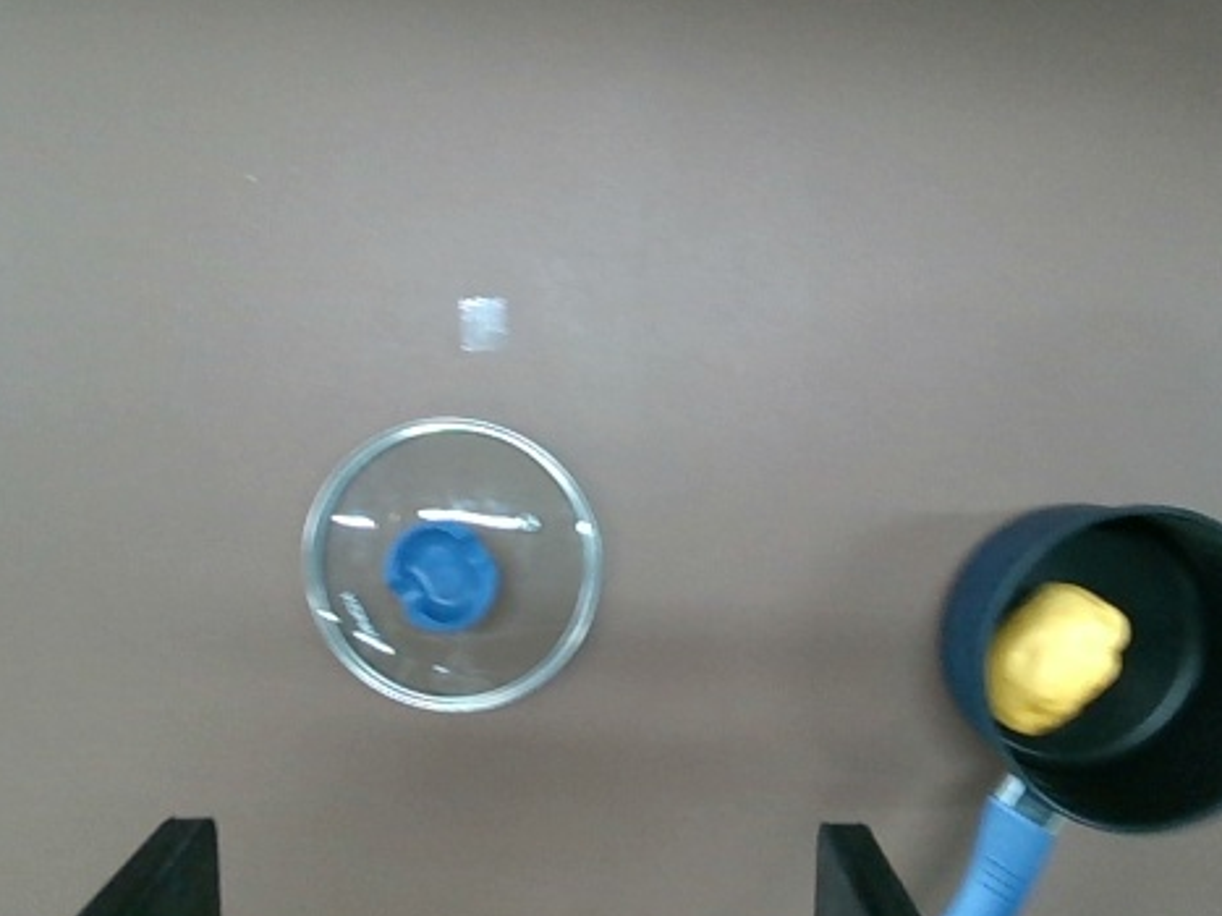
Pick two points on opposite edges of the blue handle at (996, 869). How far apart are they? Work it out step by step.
True span ≈ 3.4 cm
Edge pixels: (971, 860), (1034, 885)
Span in the image = √((1034 - 971)² + (885 - 860)²) = 68 px
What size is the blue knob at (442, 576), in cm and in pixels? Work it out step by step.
True span ≈ 6.0 cm
Edge pixels: (414, 529), (473, 625)
Span in the image = √((473 - 414)² + (625 - 529)²) = 113 px
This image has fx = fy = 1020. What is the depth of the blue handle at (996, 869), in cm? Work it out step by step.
Depth = focal length · true span / span in the image = 1020 · 3.4 / 68 = 51.0 cm
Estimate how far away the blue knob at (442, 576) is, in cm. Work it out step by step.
Depth = focal length · true span / span in the image = 1020 · 6.0 / 113 = 54.2 cm
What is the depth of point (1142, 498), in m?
0.593
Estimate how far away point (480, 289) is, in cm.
59.2
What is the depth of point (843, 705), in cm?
59.9
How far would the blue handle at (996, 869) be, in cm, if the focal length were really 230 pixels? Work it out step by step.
Depth = focal length · true span / span in the image = 230 · 3.4 / 68 = 11.5 cm
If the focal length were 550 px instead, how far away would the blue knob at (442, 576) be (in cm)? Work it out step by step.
Depth = focal length · true span / span in the image = 550 · 6.0 / 113 = 29.2 cm
